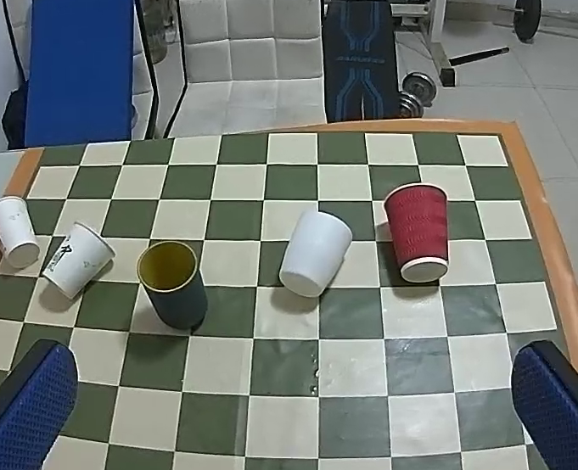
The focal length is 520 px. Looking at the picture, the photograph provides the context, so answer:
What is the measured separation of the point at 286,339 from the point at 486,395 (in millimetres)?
253

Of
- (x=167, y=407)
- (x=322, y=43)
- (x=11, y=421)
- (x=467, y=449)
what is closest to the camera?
(x=11, y=421)

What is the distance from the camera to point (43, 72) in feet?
4.00

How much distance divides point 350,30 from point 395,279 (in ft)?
5.33

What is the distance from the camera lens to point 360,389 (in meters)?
0.59

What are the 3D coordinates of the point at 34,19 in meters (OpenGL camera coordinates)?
(-0.685, 0.564, -1.196)

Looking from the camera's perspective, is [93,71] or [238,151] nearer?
[238,151]

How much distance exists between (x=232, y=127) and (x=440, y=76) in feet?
3.91

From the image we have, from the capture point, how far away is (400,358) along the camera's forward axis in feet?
2.00

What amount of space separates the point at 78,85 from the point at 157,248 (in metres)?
0.84

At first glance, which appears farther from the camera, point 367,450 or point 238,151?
point 238,151

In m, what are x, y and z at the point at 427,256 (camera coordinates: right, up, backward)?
(0.170, -0.028, -0.631)

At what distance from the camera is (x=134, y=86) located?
135.9 centimetres

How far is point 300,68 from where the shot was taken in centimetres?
142.4

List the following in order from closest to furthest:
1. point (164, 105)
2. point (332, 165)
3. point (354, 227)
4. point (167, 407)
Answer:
1. point (167, 407)
2. point (354, 227)
3. point (332, 165)
4. point (164, 105)

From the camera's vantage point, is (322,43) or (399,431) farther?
(322,43)

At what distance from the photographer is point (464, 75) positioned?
2167 millimetres

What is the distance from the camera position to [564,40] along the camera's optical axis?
2.39m

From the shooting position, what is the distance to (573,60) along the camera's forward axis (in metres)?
2.28

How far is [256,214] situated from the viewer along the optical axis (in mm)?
757

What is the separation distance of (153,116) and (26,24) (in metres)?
0.47

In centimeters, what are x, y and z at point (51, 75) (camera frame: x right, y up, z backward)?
(-62.2, 40.4, -122.1)

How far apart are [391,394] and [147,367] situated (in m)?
0.29
